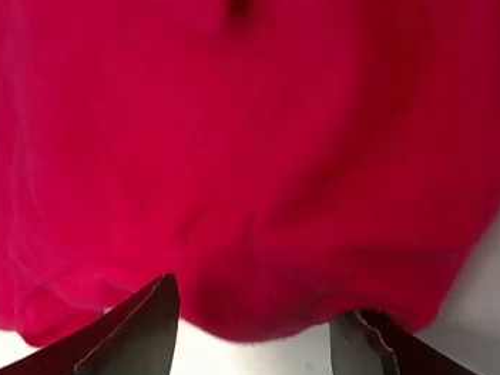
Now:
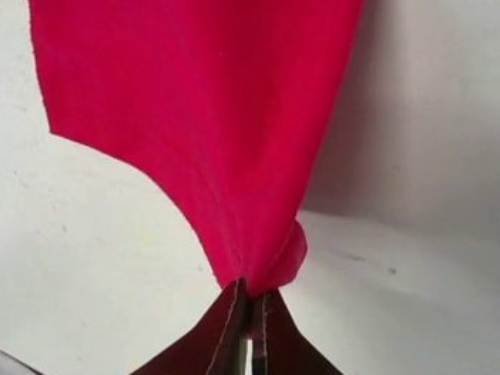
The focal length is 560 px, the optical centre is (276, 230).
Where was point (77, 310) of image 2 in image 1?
out of view
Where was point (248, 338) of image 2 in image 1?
on the gripper
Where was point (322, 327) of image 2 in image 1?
out of view
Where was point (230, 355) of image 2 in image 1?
on the gripper
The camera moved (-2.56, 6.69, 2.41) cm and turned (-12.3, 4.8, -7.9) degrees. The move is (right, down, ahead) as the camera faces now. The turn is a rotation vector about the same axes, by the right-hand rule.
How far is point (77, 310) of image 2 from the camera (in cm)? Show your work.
Match in image 1: out of view, so can't triangulate
Depth by eye ≈ 32.2 cm
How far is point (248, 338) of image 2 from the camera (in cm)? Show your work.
Match in image 1: it moves with the camera, so can't triangulate
Depth by eye ≈ 10.0 cm
